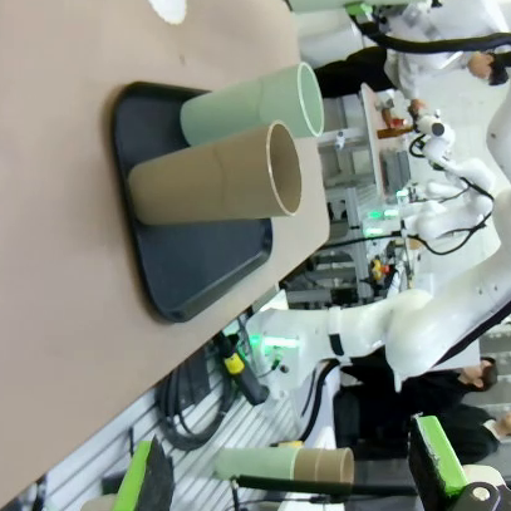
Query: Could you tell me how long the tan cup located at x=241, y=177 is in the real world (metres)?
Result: Around 0.165 meters
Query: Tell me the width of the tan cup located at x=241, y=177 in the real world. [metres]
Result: Around 0.070 meters
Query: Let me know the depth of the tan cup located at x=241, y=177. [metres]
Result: Around 0.375 meters
